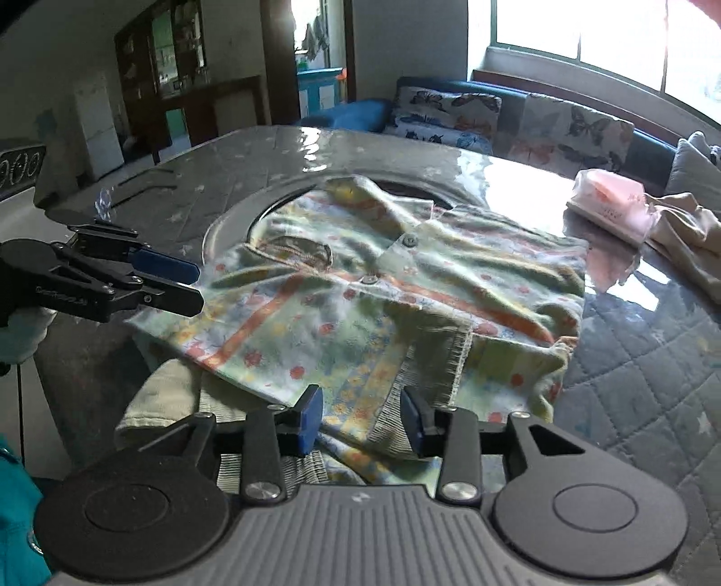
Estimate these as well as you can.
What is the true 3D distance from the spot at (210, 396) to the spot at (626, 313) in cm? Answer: 33.6 centimeters.
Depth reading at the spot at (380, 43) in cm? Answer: 166.1 centimeters.
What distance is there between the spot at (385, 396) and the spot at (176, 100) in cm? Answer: 335.0 centimeters.
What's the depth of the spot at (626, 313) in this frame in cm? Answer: 23.5 centimeters.
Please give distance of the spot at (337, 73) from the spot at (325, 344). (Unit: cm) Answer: 392.7 centimeters.
